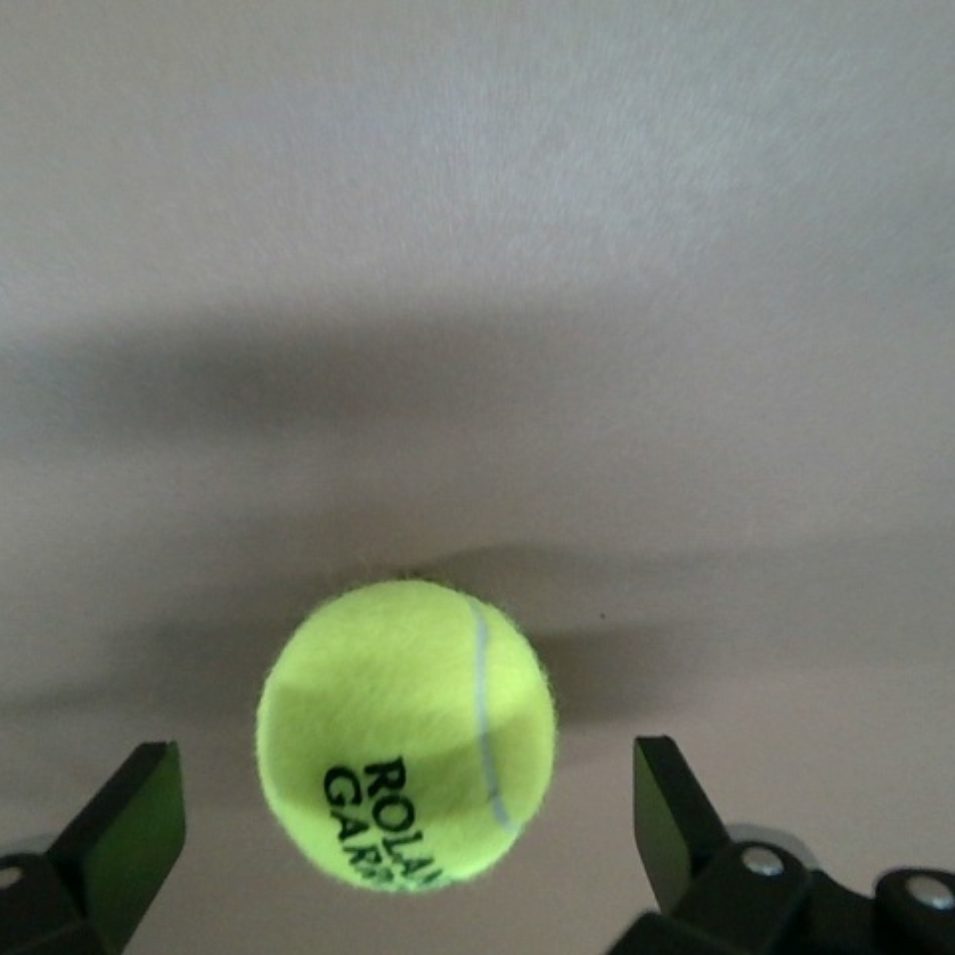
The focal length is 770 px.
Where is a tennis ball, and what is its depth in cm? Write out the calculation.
Position in the image: (404, 715)
Endpoints: (406, 581), (406, 890)
Span in pixels = 890 - 581 = 309 px
Actual span ≈ 6.7 cm
Depth = focal length × actual span / span in pixels = 770 × 6.7 / 309 = 16.7 cm
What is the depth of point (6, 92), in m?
0.17
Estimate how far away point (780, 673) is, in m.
0.21
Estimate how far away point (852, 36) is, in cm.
16.9
